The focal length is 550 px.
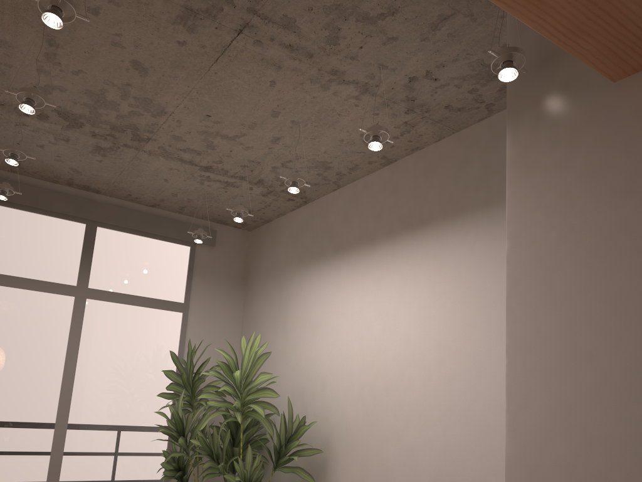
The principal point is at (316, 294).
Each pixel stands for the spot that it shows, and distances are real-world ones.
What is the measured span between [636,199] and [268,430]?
9.52 feet

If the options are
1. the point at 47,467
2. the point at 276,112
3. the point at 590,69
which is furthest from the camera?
the point at 47,467

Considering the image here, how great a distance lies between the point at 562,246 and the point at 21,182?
4611 millimetres

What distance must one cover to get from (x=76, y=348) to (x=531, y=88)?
4283 mm

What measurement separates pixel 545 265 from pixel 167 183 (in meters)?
3.63

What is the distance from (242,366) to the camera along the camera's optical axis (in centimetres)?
411

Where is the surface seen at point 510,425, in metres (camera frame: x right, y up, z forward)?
(0.73, -0.49, 2.08)

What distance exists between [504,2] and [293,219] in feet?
12.4

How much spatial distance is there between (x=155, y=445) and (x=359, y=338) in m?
2.43

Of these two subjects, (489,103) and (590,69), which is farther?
(489,103)

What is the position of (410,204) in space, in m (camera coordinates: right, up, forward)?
(0.66, 0.63, 3.89)

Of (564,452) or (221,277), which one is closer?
(564,452)

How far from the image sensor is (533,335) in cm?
206

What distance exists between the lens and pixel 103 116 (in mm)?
3729

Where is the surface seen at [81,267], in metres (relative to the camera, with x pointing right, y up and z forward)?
(-2.16, 0.25, 5.08)

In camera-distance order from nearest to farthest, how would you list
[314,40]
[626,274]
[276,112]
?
[626,274] < [314,40] < [276,112]

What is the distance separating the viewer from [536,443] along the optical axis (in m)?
1.98

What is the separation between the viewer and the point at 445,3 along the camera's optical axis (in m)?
2.47

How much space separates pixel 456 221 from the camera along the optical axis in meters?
3.49

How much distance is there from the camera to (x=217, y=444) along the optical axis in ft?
13.3

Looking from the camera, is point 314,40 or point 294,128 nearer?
point 314,40

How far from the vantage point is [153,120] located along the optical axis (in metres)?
3.74

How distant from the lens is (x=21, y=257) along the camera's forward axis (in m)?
4.82
